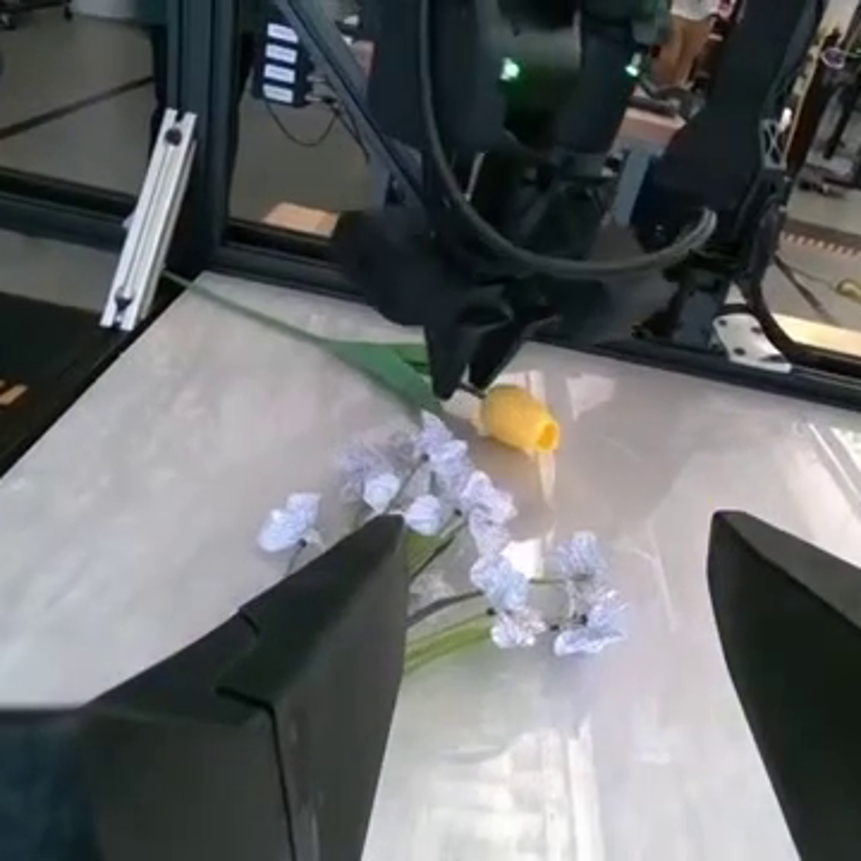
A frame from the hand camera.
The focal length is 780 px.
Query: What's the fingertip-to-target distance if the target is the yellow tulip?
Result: 12.6 inches
